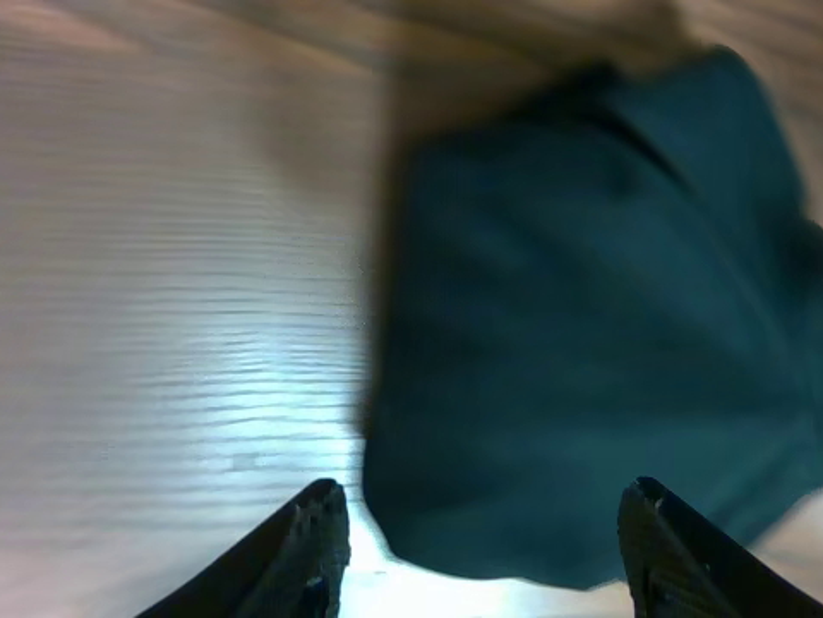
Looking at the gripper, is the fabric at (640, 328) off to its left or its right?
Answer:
right
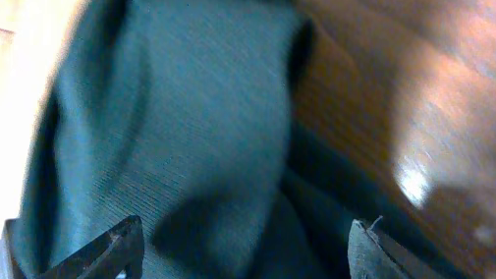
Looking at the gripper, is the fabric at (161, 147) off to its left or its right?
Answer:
left
